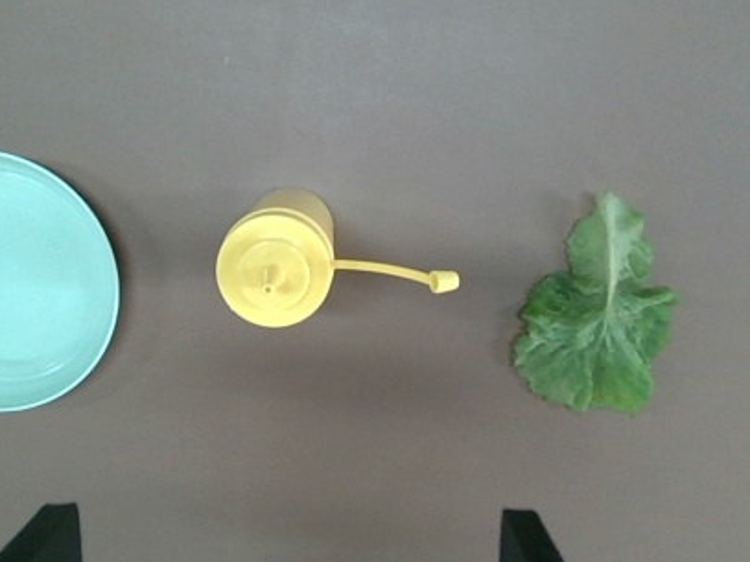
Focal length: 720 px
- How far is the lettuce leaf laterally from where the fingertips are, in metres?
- Approximately 0.202 meters right.
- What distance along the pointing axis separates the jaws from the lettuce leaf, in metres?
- That'd be 0.364 meters.
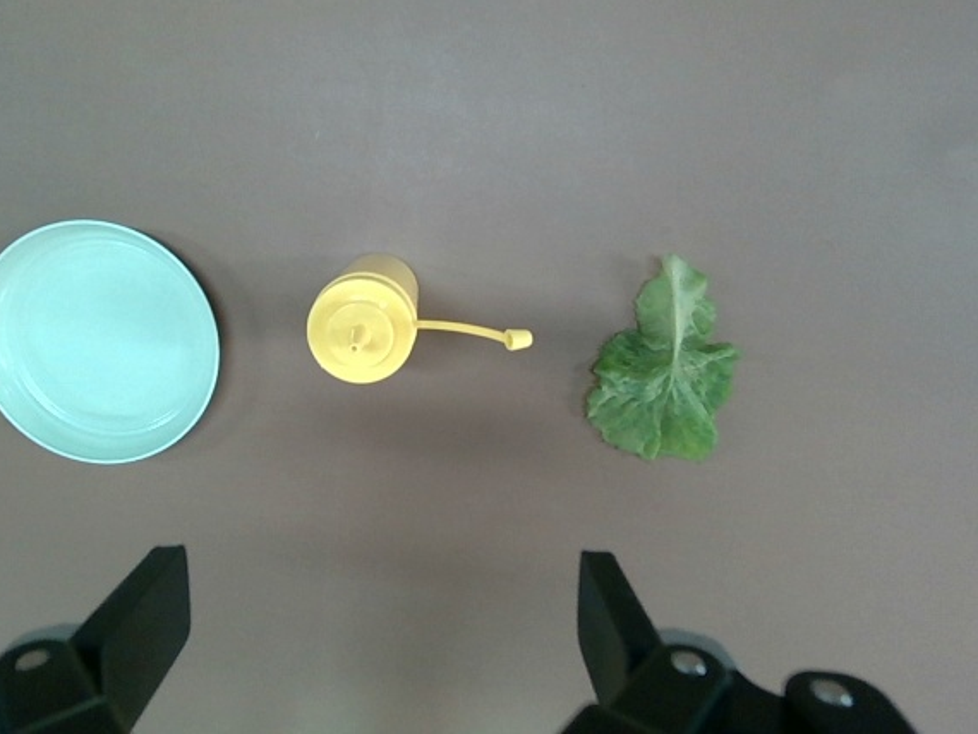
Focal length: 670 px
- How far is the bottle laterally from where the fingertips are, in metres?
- Approximately 0.025 meters left.
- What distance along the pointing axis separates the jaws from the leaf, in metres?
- That'd be 0.365 meters.
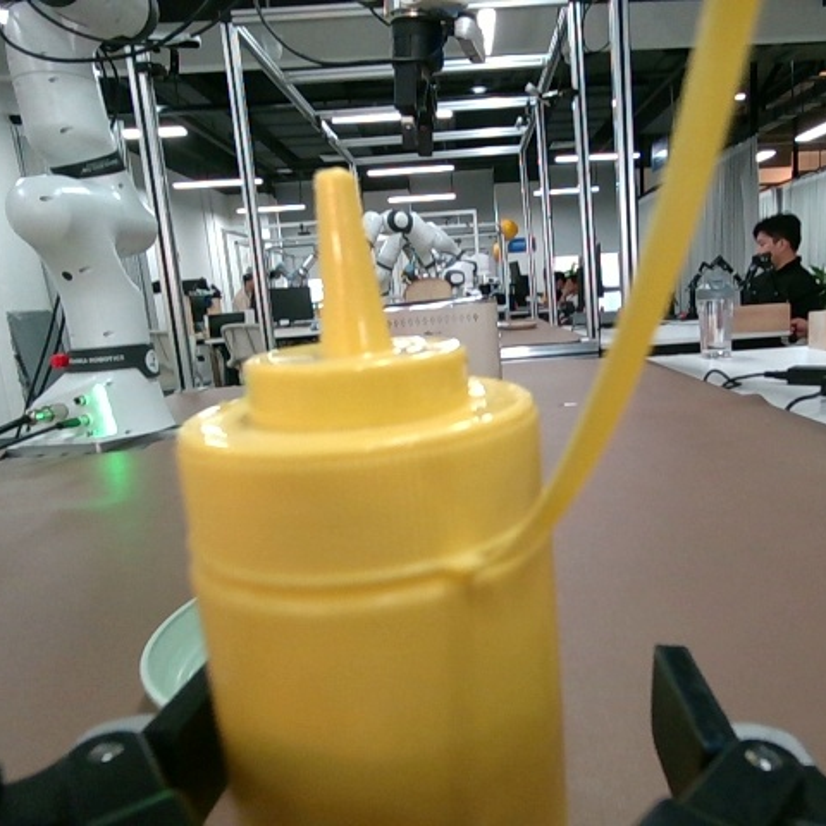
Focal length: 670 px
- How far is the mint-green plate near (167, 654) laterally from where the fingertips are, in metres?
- Approximately 0.155 meters left.
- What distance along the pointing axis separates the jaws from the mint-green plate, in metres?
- That'd be 0.155 meters.
